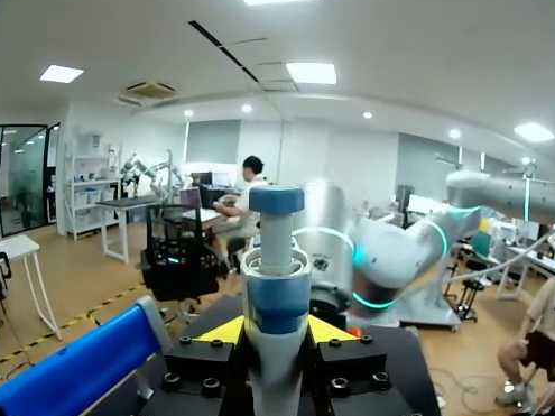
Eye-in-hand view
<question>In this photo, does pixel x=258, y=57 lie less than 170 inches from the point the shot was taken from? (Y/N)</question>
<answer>Y</answer>
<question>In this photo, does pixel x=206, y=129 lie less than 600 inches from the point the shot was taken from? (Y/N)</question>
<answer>Y</answer>
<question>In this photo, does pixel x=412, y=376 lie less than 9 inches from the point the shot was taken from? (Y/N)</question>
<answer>N</answer>
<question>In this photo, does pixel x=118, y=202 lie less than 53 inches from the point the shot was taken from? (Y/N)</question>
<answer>N</answer>
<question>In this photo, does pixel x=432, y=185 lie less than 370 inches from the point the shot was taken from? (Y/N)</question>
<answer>Y</answer>
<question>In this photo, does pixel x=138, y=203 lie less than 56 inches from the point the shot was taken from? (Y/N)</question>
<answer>N</answer>
